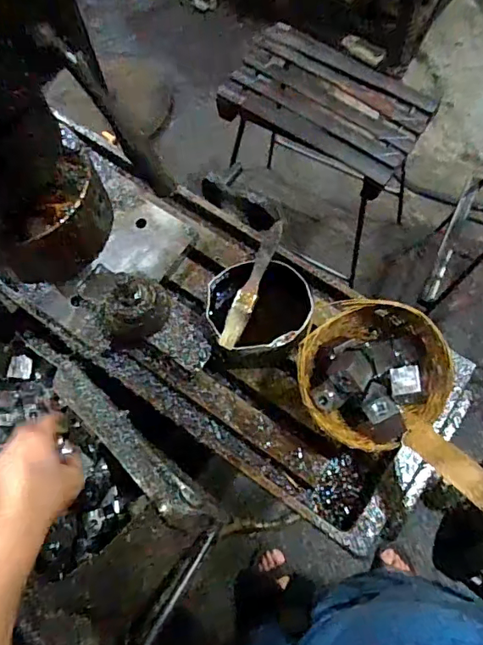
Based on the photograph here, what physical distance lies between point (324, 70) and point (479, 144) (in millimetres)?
921

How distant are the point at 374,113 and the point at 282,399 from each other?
2.334 ft

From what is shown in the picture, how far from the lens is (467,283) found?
146.8 centimetres

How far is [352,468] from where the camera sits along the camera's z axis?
521mm

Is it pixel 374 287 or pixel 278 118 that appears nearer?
pixel 278 118

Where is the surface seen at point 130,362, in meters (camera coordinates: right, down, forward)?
(-0.124, 0.045, 0.555)

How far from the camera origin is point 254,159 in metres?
1.643

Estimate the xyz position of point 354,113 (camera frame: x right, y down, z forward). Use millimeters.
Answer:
(230, -424, 1005)

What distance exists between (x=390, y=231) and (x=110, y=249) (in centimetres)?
112.7

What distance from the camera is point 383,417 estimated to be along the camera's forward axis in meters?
0.450

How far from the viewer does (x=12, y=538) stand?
1.305ft

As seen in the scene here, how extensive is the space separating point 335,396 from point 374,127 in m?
0.705

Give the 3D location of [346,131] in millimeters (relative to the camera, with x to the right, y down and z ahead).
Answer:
(213, -388, 1006)

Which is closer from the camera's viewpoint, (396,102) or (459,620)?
(459,620)

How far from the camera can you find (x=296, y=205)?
5.548ft

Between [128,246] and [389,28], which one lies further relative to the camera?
[389,28]

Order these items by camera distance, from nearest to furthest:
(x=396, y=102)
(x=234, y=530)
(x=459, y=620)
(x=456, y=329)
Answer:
(x=459, y=620) → (x=396, y=102) → (x=234, y=530) → (x=456, y=329)

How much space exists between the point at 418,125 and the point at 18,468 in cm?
95.9

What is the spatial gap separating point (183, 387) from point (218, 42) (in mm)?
1611

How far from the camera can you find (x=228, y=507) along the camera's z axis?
4.257 feet

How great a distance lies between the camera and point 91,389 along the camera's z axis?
0.527 metres

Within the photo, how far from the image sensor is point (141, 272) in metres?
0.569

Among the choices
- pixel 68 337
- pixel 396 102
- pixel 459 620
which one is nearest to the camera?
pixel 459 620
